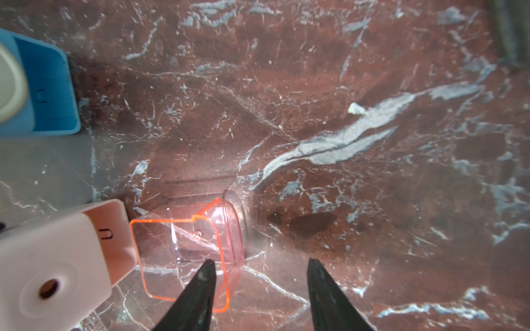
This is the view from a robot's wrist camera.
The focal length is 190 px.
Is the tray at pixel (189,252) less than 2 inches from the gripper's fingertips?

No

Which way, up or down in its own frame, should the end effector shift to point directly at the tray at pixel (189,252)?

Down

